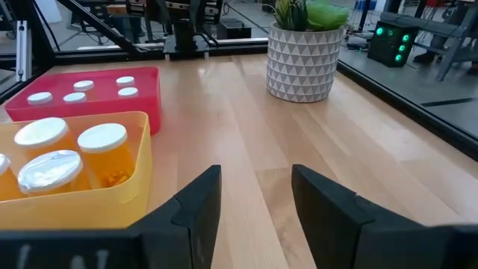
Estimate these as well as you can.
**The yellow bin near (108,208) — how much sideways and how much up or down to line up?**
11.7 cm left; 7.1 cm down.

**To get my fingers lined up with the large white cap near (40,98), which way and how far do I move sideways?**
27.8 cm left.

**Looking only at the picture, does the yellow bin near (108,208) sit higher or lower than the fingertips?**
Lower.

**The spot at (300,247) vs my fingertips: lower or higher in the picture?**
Lower.

